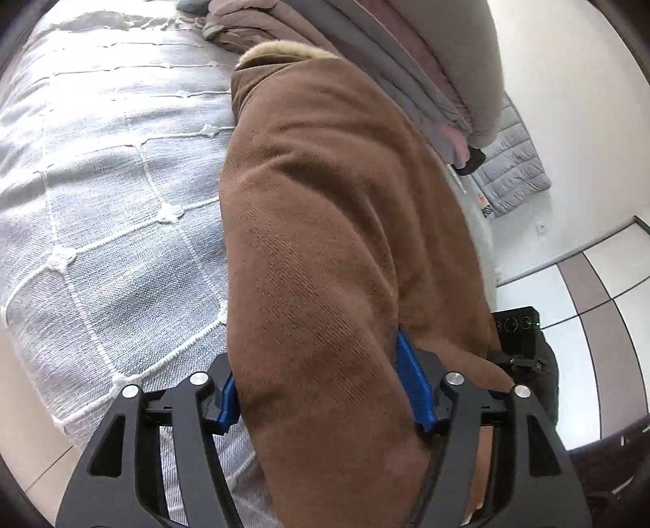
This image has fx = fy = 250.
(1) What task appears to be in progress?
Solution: The gripper appears to be handling or folding a piece of fabric.
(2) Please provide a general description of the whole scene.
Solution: A two-jawed black gripper with blue inner pads is positioned at a large piece of brown fabric lying over a light grey, textured cover. A stack of folded textiles in grey and pinkish tones rests at the top of the view. A tiled floor and a pale wall are visible to the right.
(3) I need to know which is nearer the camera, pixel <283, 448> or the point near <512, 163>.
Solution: Pixel <283, 448>.
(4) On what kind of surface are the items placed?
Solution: A bed with a light grey patterned cover
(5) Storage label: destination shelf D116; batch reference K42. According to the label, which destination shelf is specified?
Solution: Shelf D116
